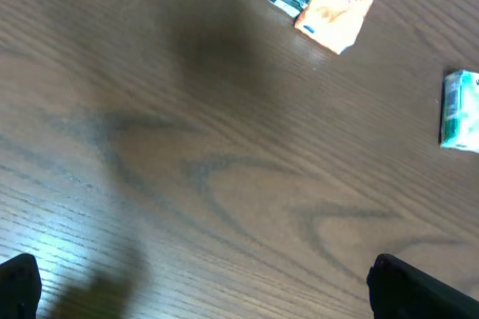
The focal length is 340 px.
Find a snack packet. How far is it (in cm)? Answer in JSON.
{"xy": [331, 20], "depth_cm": 29.7}
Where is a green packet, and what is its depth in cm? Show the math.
Pixel: (474, 107)
Edge pixels: (470, 150), (476, 72)
Size in the image = sqrt((476 - 470)^2 + (150 - 72)^2) = 78 px
Actual size: about 7.8 cm
Distance = focal length * actual size / size in the image = 340 * 7.8 / 78 = 34.0 cm
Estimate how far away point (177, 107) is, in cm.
28.6
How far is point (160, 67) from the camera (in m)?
0.284
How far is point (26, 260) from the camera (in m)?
0.092
